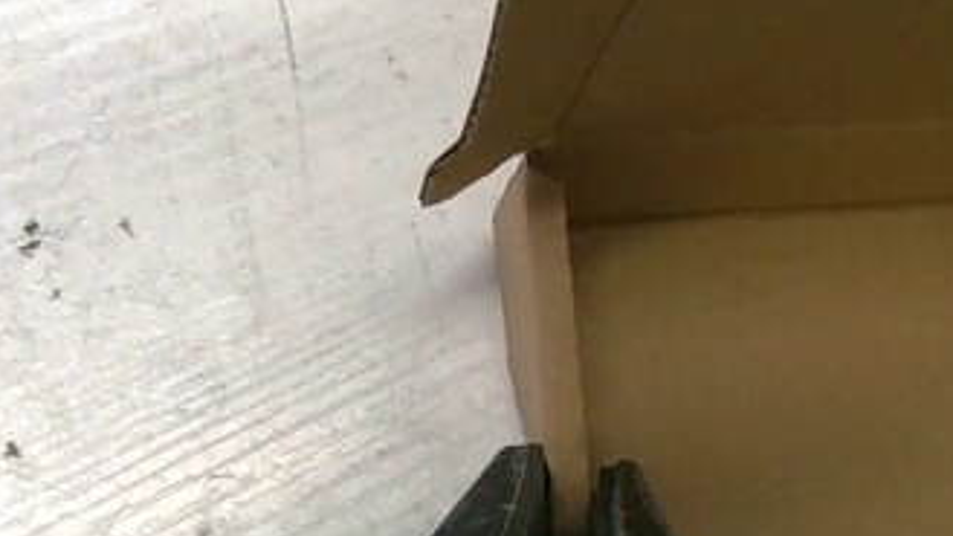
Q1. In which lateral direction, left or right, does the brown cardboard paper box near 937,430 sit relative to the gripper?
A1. Right

